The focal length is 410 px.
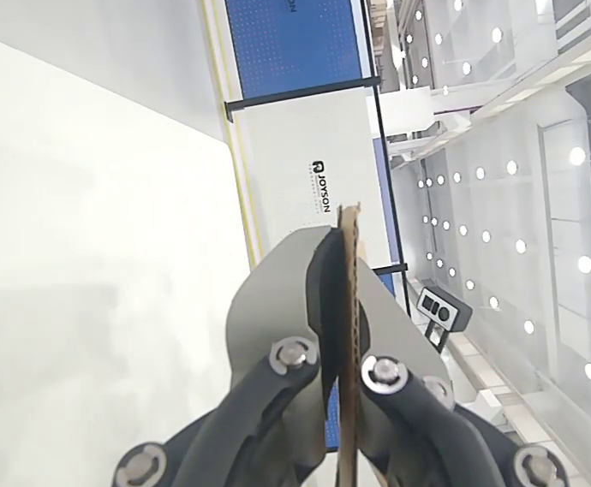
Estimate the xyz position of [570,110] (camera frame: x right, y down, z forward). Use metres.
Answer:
(3.214, -1.572, 4.476)

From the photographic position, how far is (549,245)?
202.27 inches

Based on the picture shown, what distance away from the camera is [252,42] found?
10.374ft

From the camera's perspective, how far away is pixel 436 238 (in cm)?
721.1

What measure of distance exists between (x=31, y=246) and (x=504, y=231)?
22.257 ft

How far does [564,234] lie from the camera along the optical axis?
485.8 cm

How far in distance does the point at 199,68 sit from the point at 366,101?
3.920 ft

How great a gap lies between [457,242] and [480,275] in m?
0.707

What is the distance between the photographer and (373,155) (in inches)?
122.50

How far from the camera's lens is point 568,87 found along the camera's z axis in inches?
178.59

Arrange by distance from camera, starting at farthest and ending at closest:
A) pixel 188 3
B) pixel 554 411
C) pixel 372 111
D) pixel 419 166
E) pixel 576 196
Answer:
pixel 419 166
pixel 554 411
pixel 576 196
pixel 372 111
pixel 188 3

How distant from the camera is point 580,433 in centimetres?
473.7

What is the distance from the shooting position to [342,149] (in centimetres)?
314.9

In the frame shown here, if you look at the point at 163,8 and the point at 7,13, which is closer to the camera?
the point at 7,13

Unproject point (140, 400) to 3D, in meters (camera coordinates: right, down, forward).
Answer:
(-0.138, 0.140, 0.370)

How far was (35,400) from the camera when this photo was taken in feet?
0.837

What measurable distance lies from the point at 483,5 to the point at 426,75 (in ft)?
4.269

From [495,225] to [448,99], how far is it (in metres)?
2.151

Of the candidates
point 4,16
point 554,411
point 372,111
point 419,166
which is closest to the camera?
point 4,16

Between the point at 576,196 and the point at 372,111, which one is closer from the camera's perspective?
the point at 372,111

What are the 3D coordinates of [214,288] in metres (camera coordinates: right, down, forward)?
(-0.117, 0.066, 0.609)

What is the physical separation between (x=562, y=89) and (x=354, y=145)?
10.665 feet

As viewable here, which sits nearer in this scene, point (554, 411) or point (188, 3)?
point (188, 3)
